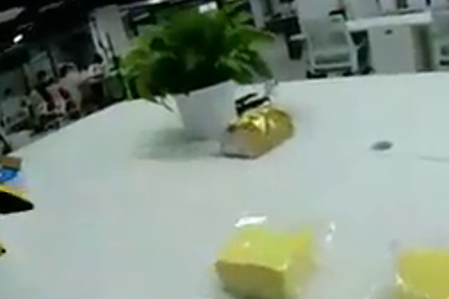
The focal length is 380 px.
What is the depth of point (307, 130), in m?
0.817
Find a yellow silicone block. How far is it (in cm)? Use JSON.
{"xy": [264, 266], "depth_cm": 35.1}
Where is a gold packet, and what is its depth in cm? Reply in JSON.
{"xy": [264, 127], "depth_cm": 74.7}
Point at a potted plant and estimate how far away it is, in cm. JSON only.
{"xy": [196, 56], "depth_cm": 80.6}
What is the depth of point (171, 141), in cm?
100.1
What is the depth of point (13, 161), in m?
1.176
